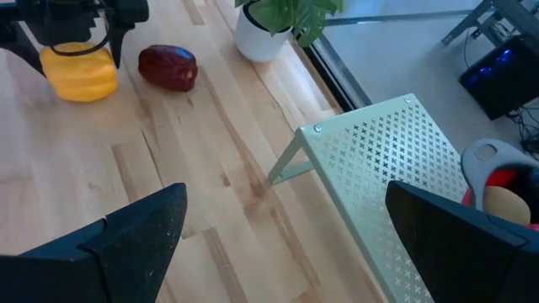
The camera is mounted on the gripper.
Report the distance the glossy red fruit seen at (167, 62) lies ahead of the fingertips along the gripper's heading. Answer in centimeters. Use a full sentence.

Depth-wise, along the approach, the glossy red fruit seen at (167, 62) lies in front of the fingers by 31.7 centimeters.

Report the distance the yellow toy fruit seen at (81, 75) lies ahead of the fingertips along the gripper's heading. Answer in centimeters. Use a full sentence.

Depth-wise, along the approach, the yellow toy fruit seen at (81, 75) lies in front of the fingers by 26.0 centimeters.

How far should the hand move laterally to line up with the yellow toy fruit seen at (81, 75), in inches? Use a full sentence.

For the fingers to line up with the yellow toy fruit seen at (81, 75), the hand should shift 9.8 inches to the left.

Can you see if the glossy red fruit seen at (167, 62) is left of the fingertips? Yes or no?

Yes

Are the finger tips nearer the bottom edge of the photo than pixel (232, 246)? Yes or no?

No.

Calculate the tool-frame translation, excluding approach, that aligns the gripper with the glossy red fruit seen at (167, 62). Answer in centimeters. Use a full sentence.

It's 15.7 centimeters to the left and 3.4 centimeters up in the gripper's frame.

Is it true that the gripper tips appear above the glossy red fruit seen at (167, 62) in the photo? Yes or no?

No.

